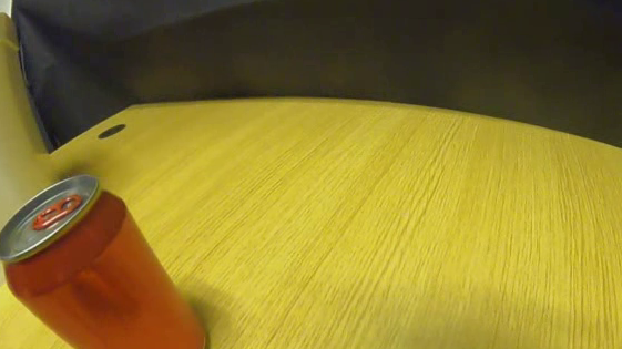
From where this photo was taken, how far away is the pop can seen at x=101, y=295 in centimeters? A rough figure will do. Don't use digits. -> eleven centimetres
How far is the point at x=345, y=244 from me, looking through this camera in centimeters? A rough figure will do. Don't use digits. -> twenty-three centimetres
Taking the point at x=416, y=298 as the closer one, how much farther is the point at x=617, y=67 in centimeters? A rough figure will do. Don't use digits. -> eight centimetres
